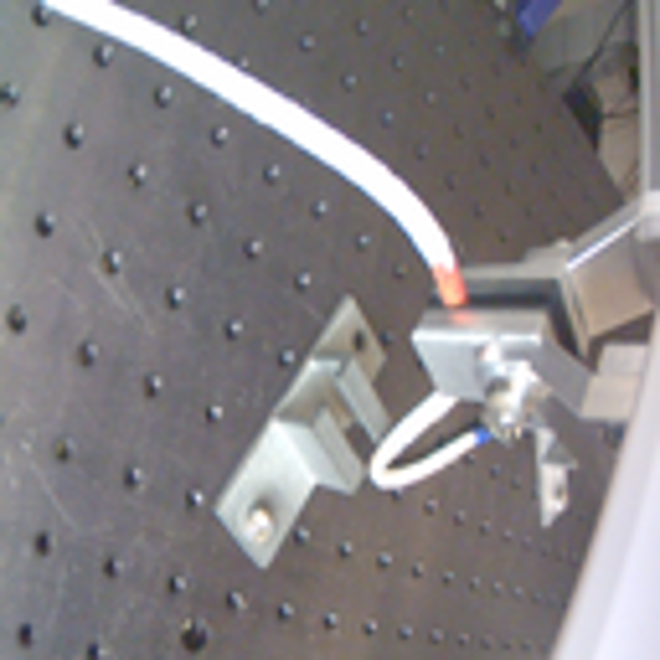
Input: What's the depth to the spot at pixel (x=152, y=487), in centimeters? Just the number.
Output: 18.0
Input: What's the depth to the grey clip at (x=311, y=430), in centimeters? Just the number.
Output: 18.9
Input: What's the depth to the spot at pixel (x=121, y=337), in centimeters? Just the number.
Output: 17.5
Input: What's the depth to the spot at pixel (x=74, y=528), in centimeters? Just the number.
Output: 16.3
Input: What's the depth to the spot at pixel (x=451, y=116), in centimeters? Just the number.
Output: 28.0
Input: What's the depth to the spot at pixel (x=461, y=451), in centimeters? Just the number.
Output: 27.2
